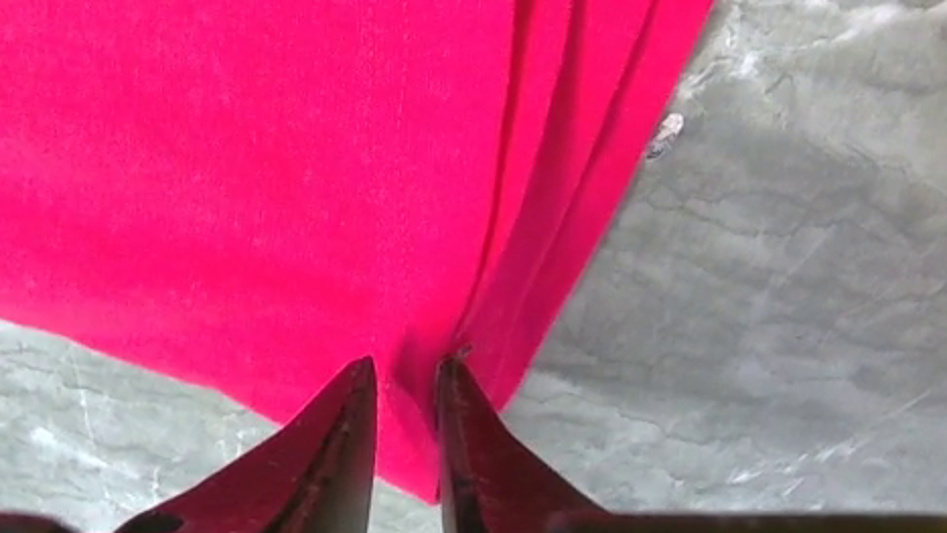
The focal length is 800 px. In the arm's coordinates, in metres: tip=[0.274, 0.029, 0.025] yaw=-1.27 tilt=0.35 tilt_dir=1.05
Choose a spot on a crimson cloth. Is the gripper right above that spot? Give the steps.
Crimson cloth: at (244, 96)
Spot straight below the gripper: (419, 343)
Gap right in the image ≈ -0.032 m
Gap up in the image ≈ 0.046 m
Image right, in the arm's axes = (cos(yaw), sin(yaw)) = (cos(-1.27), sin(-1.27)) = (0.296, -0.955)
Image up, in the arm's axes = (-sin(yaw), cos(yaw)) = (0.955, 0.296)
Move = gap right × image right + gap up × image up = -0.032 × (0.296, -0.955) + 0.046 × (0.955, 0.296) = (0.034, 0.044) m
New position = tip + move = (0.274, 0.029) + (0.034, 0.044) = (0.308, 0.073) m
Length of the move = √(0.034² + 0.044²) = 0.056 m
Lined up (within 0.02 m)? 0.056 ≥ 0.02, so no
